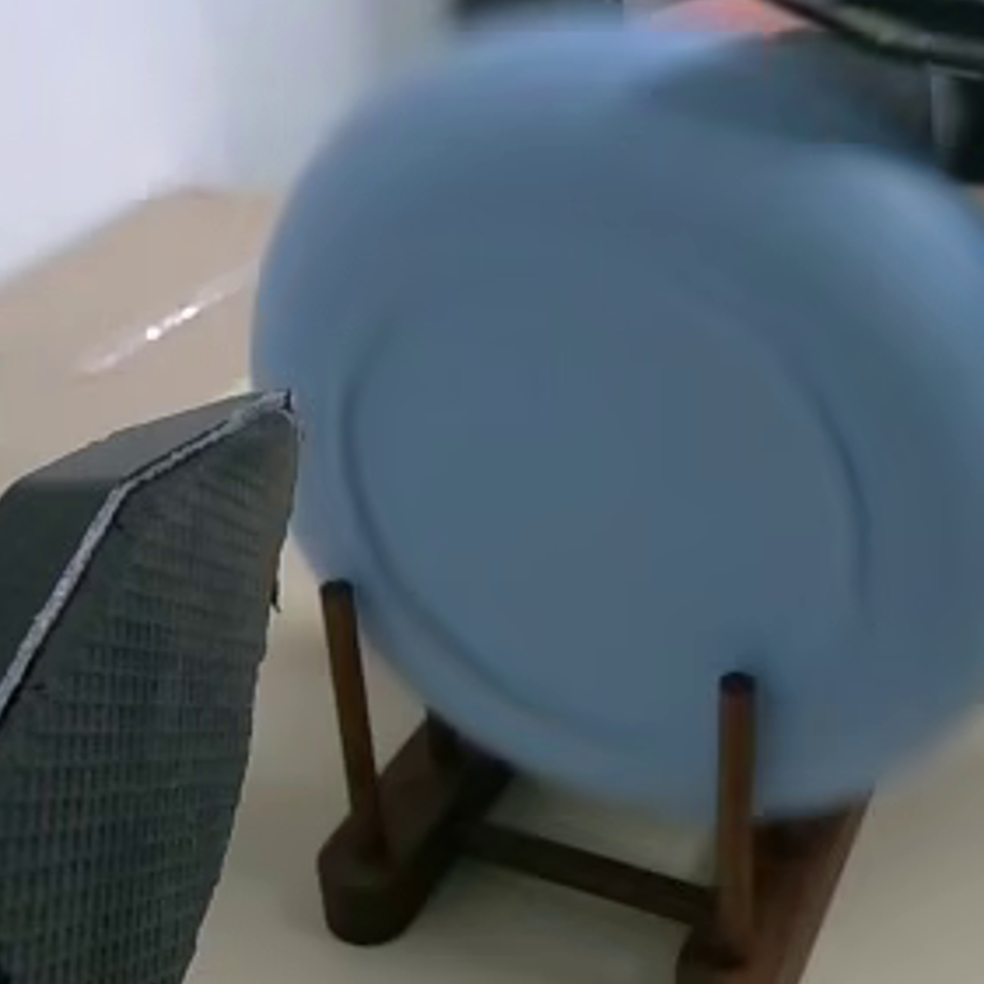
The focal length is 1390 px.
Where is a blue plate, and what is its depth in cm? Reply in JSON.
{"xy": [677, 390], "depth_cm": 26.4}
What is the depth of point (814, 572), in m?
0.27
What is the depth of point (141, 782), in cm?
7.4
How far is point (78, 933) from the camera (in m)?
0.07
